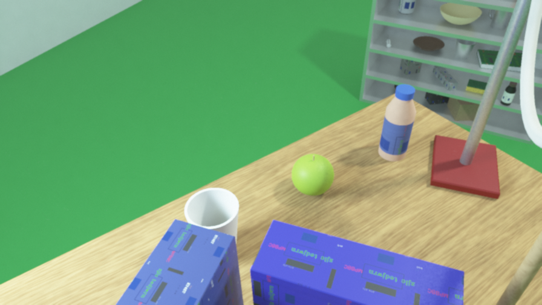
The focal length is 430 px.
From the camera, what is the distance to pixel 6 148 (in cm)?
208.7

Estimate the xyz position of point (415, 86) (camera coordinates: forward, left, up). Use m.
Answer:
(2.119, -0.719, 0.330)

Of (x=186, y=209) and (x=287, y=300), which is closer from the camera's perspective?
(x=287, y=300)

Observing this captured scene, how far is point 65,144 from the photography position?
2.101 m

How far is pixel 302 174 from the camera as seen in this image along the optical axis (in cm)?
67.7

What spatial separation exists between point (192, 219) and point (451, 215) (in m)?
0.405

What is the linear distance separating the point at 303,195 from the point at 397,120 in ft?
0.661

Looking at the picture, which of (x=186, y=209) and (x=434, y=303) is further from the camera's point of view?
(x=186, y=209)

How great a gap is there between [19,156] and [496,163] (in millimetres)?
2063

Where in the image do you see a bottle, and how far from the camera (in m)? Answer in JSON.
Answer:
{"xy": [398, 124], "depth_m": 0.721}

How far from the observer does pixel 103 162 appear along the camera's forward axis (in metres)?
1.993

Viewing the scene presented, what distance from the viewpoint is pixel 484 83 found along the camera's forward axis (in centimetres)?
206.5

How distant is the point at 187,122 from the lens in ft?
7.262

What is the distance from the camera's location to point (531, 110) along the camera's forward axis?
443 mm

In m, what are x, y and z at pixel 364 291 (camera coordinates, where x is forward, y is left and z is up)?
(0.345, -0.076, -0.113)

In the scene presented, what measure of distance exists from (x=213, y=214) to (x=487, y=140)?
182.6 cm

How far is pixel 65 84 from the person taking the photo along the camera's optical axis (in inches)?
99.48

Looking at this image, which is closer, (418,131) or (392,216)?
(392,216)
